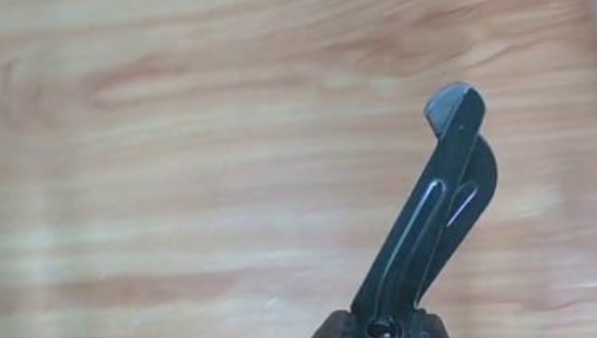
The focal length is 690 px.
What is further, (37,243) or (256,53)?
(37,243)

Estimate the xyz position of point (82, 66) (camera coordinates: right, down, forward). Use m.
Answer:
(-0.096, -0.045, 0.336)

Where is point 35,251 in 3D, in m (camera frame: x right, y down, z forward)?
(-0.124, 0.041, 0.349)

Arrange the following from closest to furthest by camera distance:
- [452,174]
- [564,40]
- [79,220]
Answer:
[452,174], [564,40], [79,220]

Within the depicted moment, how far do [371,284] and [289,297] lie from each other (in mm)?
178

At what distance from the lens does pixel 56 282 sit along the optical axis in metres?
0.346

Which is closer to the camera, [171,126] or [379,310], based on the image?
[379,310]

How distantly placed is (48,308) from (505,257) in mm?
221

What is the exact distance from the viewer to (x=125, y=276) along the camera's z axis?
1.102 feet

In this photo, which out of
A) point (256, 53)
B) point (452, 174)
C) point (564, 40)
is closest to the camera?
point (452, 174)

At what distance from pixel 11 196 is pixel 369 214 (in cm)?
17.4

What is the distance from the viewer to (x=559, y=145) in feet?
0.902

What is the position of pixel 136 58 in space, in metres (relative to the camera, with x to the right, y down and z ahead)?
(-0.070, -0.048, 0.328)

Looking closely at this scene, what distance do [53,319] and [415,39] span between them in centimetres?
21.9

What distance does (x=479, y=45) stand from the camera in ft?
0.929

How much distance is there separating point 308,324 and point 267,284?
26 mm

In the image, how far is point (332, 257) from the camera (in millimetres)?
306

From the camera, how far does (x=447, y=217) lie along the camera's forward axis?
135 mm

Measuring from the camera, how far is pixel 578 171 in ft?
0.895

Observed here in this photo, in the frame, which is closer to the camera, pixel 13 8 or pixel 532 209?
pixel 532 209

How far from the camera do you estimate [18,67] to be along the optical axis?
345mm

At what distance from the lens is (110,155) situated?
334mm

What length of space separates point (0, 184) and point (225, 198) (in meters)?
0.114
